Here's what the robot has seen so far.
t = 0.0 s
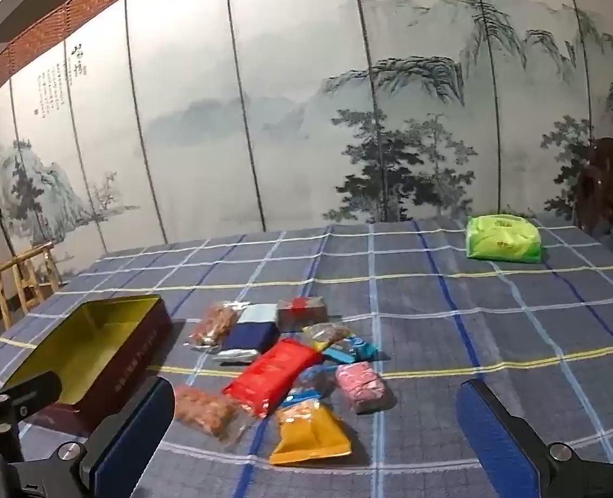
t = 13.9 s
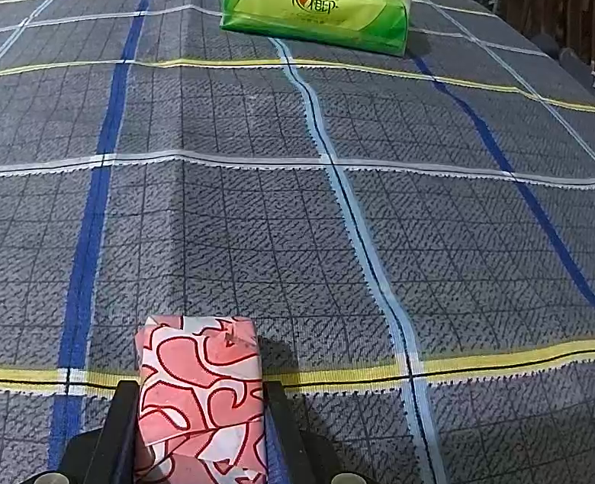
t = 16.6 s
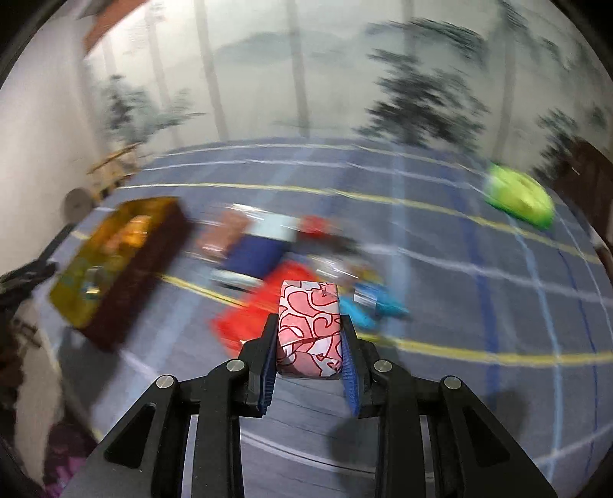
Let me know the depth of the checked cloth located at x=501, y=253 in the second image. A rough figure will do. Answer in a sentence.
The depth is 19 cm.
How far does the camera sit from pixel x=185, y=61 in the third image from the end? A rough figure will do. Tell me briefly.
About 116 cm from the camera.
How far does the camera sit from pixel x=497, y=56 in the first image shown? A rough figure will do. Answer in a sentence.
It's about 99 cm away.
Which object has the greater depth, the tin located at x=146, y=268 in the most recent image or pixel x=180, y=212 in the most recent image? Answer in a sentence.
Pixel x=180, y=212 in the most recent image sits farther back.
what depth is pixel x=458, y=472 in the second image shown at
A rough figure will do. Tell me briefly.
Maybe 12 cm.
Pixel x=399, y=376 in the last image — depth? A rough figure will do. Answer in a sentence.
It's about 7 cm away.
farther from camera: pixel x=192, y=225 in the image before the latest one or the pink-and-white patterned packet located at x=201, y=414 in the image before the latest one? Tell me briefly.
pixel x=192, y=225 in the image before the latest one
